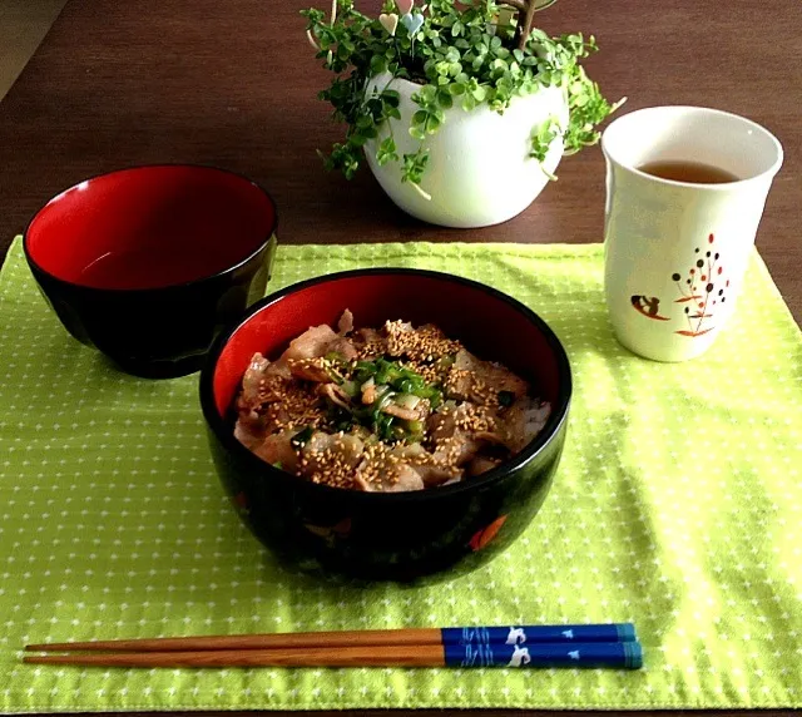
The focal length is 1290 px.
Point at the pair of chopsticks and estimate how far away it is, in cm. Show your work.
Location: (369, 648)
Edges: (23, 658), (639, 643)
Size in the image = sqrt((639 - 23)^2 + (658 - 643)^2) = 616 px
Real size: about 23.0 cm
Distance = focal length * real size / size in the image = 1290 * 23.0 / 616 = 48.2 cm
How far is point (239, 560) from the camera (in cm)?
52.3
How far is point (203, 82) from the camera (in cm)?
90.1
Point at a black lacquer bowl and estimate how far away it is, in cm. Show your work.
Location: (389, 517)
Edges: (218, 471), (569, 394)
Size in the image = sqrt((569 - 218)^2 + (471 - 394)^2) = 359 px
Real size: about 13.4 cm
Distance = focal length * real size / size in the image = 1290 * 13.4 / 359 = 48.2 cm
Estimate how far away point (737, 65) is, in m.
0.901
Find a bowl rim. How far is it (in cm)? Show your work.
Location: (401, 495)
Edges: (201, 392), (569, 395)
Size in the image = sqrt((569 - 201)^2 + (395 - 392)^2) = 368 px
Real size: about 13.8 cm
Distance = focal length * real size / size in the image = 1290 * 13.8 / 368 = 48.4 cm
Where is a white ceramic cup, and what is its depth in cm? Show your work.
Location: (679, 225)
Edges: (657, 360), (702, 109)
Size in the image = sqrt((702 - 657)^2 + (360 - 109)^2) = 255 px
Real size: about 11.9 cm
Distance = focal length * real size / size in the image = 1290 * 11.9 / 255 = 60.2 cm
